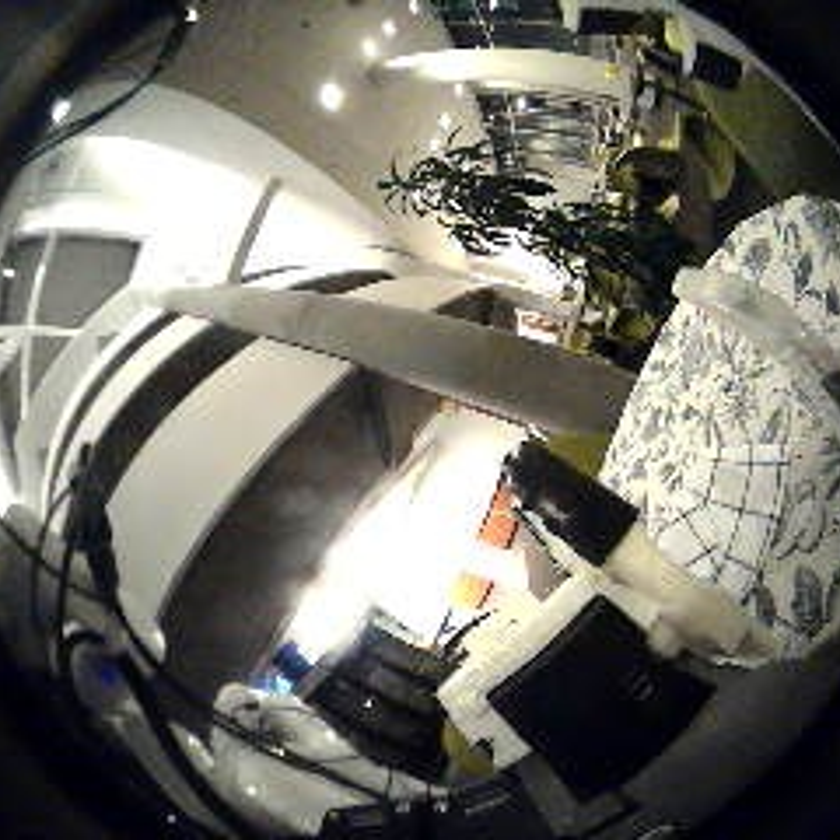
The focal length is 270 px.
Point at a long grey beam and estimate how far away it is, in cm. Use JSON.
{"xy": [369, 334], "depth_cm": 220.5}
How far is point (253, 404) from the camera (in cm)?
197.6
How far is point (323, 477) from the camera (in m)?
2.386
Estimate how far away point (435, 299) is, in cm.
383.2
